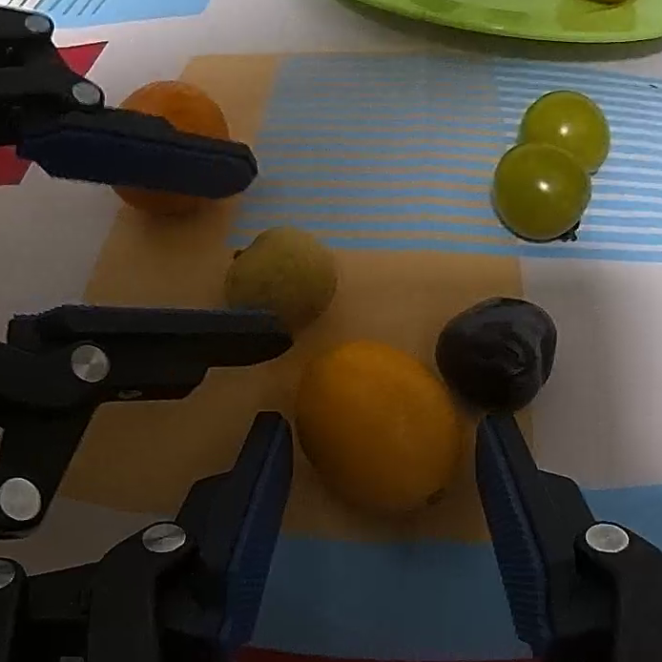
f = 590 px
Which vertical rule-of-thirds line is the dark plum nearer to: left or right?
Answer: Right
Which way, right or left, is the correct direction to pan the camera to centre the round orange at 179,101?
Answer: Left
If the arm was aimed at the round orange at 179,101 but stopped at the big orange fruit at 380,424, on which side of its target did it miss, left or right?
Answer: Right
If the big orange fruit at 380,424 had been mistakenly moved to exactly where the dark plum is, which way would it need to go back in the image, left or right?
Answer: Left
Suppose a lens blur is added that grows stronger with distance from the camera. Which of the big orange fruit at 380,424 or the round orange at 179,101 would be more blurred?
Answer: The round orange
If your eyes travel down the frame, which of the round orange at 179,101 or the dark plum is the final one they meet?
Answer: The dark plum
